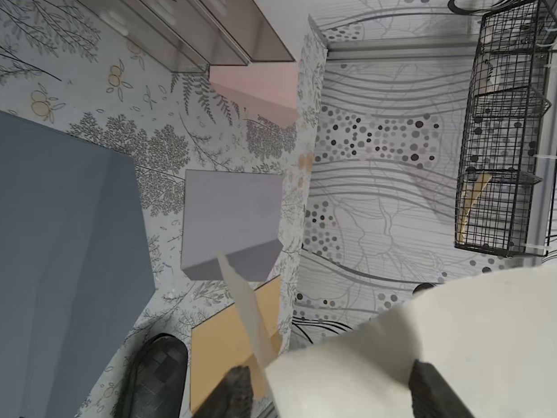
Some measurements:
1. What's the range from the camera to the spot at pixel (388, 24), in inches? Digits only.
22.5
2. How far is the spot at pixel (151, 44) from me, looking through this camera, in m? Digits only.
0.286
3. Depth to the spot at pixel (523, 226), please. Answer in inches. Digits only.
19.3
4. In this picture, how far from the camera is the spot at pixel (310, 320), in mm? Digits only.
734
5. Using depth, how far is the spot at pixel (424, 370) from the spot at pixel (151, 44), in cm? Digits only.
31.0
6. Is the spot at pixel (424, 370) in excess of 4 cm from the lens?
Yes.
